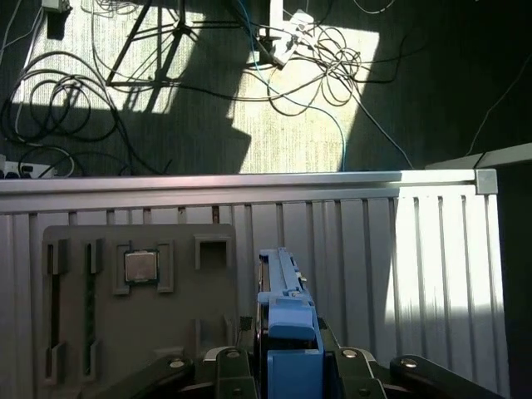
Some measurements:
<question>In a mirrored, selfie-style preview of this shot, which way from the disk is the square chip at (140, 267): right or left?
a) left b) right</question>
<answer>b</answer>
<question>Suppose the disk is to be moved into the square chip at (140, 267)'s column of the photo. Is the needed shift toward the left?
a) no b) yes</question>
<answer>b</answer>
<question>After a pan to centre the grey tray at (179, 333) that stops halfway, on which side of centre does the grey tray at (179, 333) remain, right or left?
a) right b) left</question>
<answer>b</answer>
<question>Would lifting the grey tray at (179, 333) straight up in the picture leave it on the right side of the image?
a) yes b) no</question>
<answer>b</answer>
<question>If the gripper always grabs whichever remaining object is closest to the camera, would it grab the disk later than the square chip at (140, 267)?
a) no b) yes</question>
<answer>a</answer>
